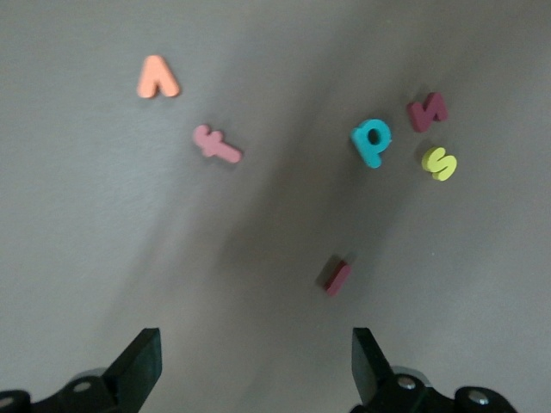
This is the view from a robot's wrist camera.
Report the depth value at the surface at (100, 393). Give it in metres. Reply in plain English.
I'd say 0.101 m.
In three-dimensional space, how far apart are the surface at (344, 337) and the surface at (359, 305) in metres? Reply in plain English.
About 0.031 m apart.
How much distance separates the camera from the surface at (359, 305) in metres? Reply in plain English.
Around 0.270 m.
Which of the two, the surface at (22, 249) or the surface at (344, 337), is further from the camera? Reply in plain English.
The surface at (344, 337) is farther.
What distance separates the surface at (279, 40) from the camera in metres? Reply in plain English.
Its depth is about 0.217 m.
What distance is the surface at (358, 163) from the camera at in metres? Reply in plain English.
Approximately 0.244 m.
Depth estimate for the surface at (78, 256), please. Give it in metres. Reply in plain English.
Close to 0.224 m.
